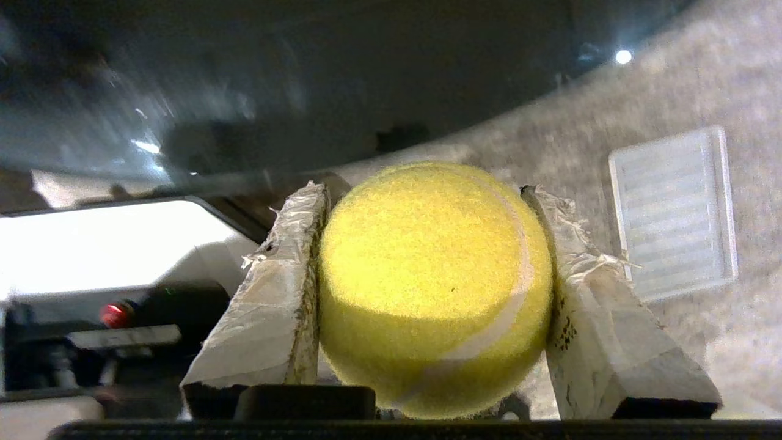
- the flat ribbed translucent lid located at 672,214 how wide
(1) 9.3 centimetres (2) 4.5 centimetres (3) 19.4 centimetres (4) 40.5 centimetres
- 3
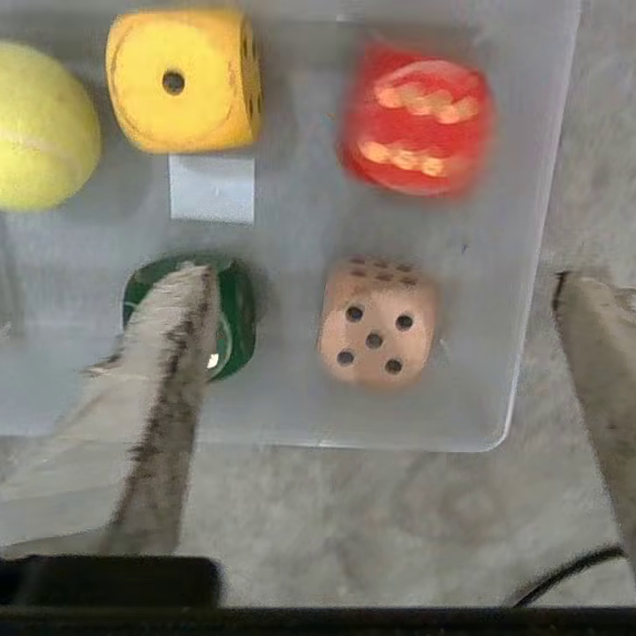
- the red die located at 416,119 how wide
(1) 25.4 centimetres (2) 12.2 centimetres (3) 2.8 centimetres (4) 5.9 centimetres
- 4
